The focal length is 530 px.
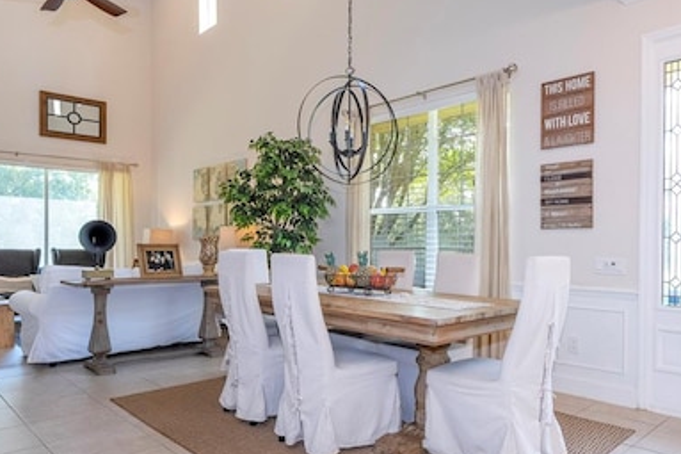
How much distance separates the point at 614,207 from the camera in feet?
11.5

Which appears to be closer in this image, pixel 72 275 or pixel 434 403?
pixel 434 403

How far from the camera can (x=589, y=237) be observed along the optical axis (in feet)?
11.9

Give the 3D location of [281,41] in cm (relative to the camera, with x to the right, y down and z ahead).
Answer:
(-71, -230, 670)

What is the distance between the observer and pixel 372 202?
5.47 metres

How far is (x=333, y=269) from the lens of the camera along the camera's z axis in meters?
3.57

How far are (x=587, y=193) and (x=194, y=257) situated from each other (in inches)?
247

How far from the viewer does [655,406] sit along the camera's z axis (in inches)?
129

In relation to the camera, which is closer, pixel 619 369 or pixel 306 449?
pixel 306 449

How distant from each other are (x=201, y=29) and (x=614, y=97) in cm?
670

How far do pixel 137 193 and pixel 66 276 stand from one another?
505cm

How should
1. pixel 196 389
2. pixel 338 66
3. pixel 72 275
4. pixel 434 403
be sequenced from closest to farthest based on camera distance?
1. pixel 434 403
2. pixel 196 389
3. pixel 72 275
4. pixel 338 66

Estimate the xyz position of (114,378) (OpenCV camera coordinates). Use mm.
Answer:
(-1807, 1226, 4319)

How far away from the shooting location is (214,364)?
4819 millimetres

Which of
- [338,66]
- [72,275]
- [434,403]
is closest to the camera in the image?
[434,403]

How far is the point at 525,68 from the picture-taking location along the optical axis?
4.08 meters

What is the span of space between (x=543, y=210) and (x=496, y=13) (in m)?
1.69

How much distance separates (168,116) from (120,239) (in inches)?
87.5

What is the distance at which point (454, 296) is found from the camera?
10.8 feet

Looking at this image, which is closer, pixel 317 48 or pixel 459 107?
pixel 459 107

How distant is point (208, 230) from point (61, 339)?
3.58m

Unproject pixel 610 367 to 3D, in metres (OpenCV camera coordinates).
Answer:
(1.89, 0.98, 3.51)

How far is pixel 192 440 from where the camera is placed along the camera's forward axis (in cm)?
294
